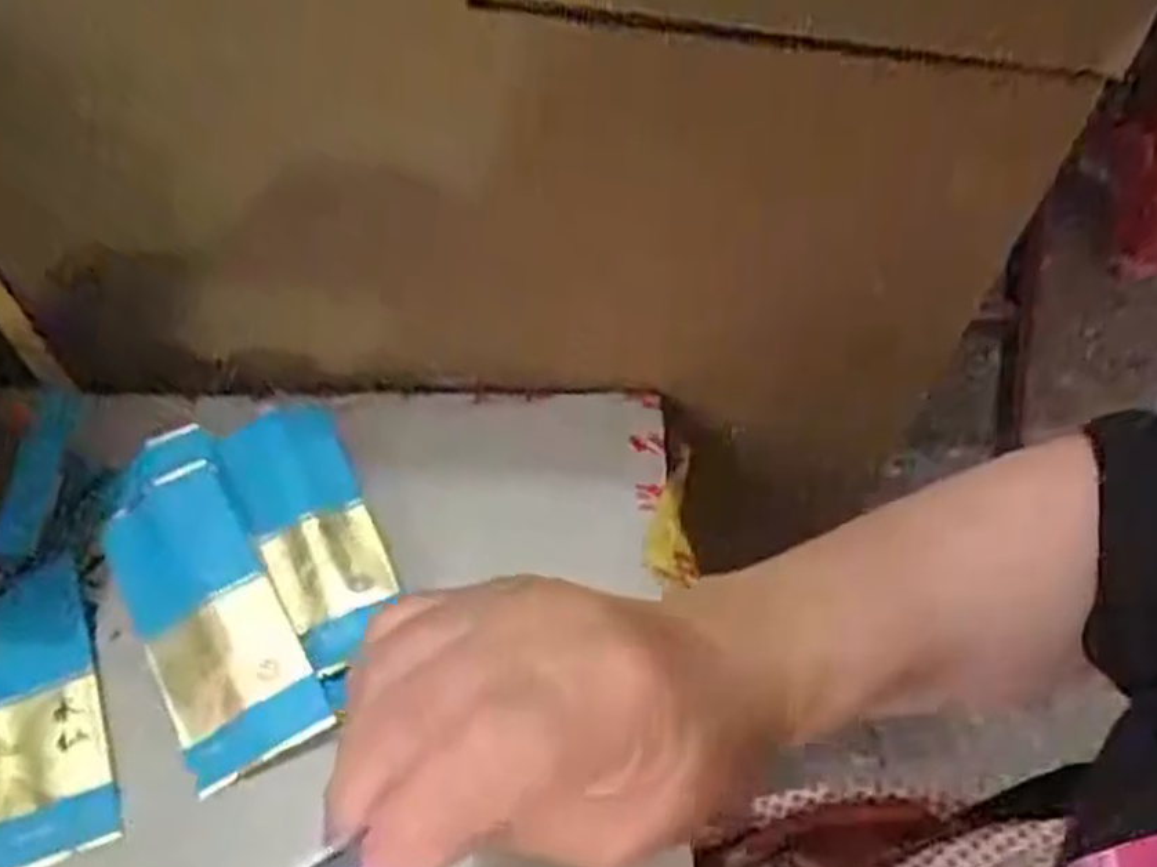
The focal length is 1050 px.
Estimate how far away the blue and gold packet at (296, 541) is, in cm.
43.5
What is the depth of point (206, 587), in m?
0.404
